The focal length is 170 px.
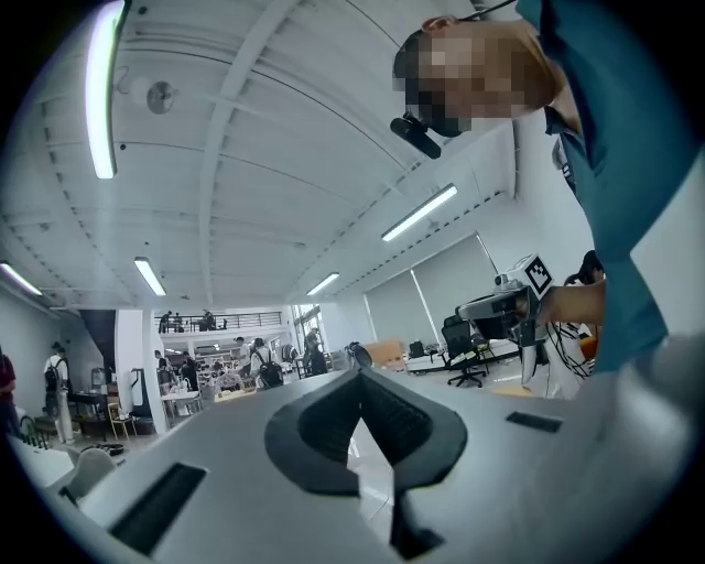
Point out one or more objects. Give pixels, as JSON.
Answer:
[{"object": "white ceiling", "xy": [275, 132]}]

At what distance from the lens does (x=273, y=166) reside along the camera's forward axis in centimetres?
124.1

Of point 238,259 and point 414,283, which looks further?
point 414,283

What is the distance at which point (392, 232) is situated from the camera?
2.189 m

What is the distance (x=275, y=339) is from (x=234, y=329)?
2.056 m

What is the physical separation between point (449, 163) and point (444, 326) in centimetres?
257.3

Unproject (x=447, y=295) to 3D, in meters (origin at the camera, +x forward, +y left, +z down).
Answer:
(3.405, -2.094, 0.247)

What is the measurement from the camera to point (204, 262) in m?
1.845

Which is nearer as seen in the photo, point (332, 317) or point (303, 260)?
point (303, 260)

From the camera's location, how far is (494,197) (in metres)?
2.433

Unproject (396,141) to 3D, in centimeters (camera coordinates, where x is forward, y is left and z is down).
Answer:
(128.2, -40.5, -139.9)

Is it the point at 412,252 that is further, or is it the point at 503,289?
the point at 412,252

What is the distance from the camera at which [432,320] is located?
11.954 ft

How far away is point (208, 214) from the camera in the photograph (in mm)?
1356

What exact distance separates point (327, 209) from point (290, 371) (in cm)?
746.7

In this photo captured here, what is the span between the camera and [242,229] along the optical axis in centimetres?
182.7

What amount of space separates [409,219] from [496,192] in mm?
2171

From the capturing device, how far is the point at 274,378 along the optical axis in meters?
2.298
